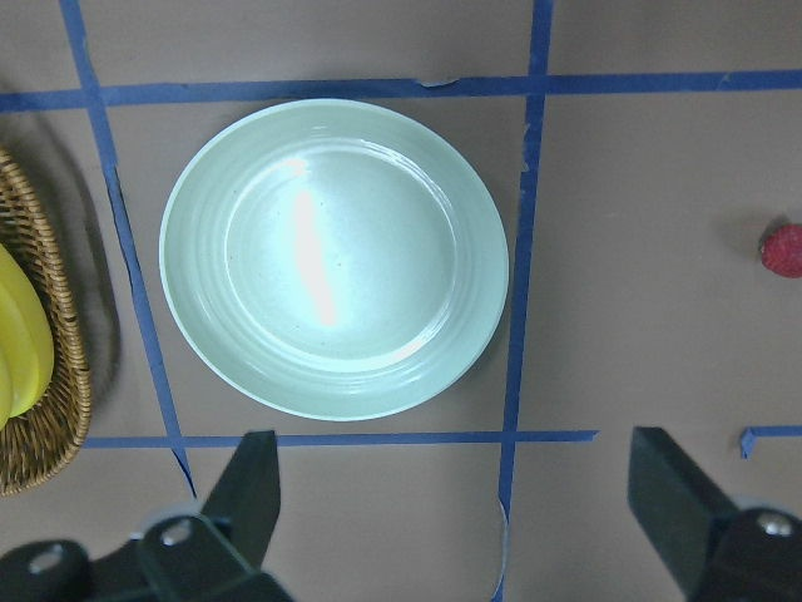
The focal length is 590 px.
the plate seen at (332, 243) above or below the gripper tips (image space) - Above.
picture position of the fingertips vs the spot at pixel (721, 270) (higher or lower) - Lower.
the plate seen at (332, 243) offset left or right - Left: 6.1 centimeters.
